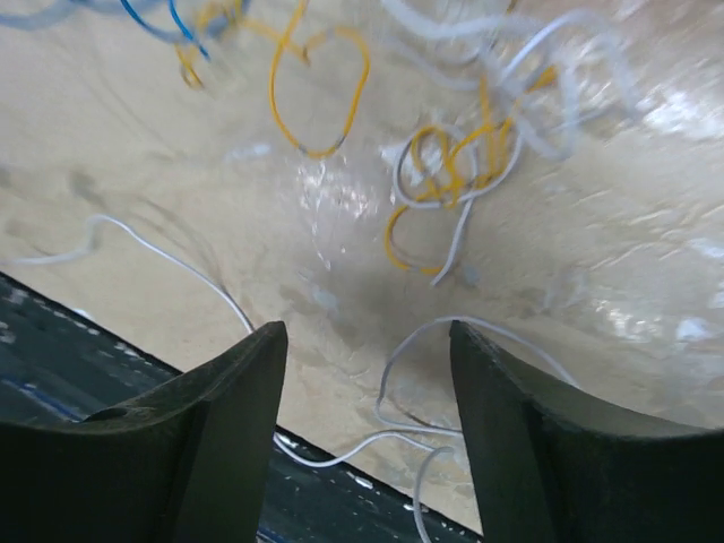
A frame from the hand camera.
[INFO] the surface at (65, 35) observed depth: 19.2 cm.
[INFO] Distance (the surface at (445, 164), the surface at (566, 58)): 5.0 cm.
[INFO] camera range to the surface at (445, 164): 15.9 cm.
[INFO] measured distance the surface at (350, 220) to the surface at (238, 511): 11.2 cm.
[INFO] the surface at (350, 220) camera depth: 17.6 cm.
